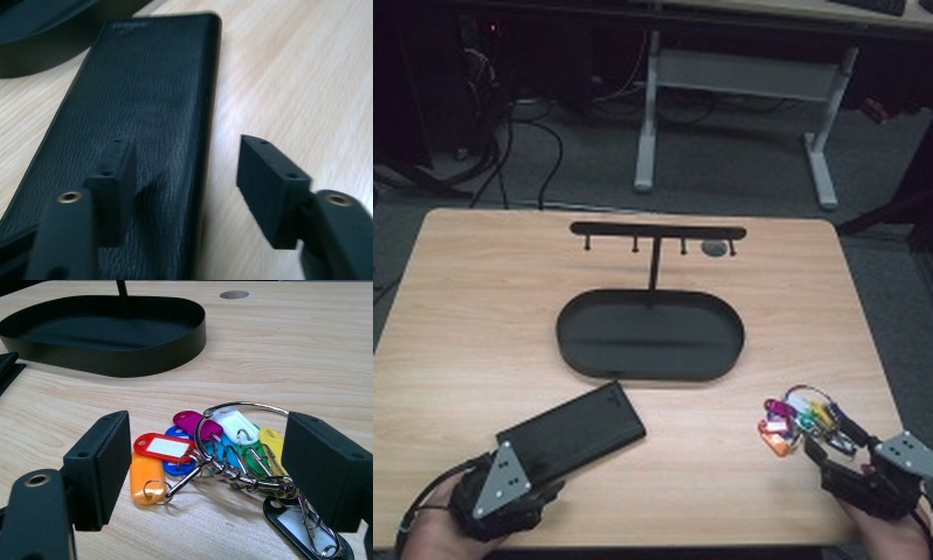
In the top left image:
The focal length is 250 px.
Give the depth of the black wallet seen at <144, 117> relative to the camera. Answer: Roughly 5.2 inches.
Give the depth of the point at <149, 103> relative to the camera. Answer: Roughly 5.6 inches.
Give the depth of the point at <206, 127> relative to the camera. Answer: Roughly 5.4 inches.
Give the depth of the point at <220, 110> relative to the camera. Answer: Roughly 6.4 inches.
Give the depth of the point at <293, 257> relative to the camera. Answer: Roughly 4.4 inches.
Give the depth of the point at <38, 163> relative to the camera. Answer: Roughly 5.1 inches.
